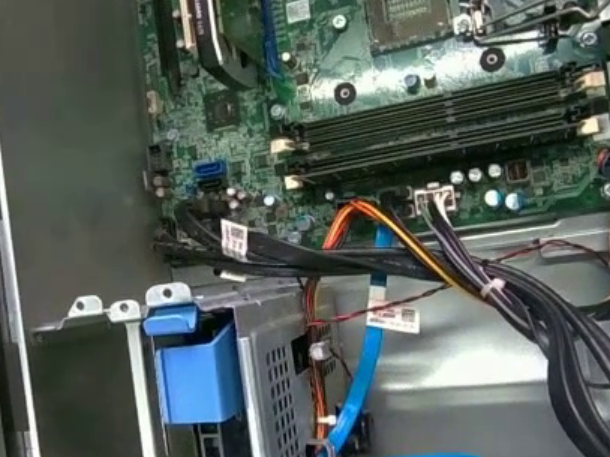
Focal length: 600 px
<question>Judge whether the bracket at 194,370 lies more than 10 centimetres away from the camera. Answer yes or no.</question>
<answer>Yes.</answer>
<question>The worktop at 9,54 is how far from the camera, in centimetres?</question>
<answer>22.8 centimetres or so.</answer>
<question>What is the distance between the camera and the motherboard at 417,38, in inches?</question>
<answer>About 12.5 inches.</answer>
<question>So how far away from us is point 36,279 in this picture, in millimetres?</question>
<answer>About 221 millimetres from the camera.</answer>
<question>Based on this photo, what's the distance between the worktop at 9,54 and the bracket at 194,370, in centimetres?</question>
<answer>Around 14.4 centimetres.</answer>
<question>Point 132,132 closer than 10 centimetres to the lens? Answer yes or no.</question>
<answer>No.</answer>
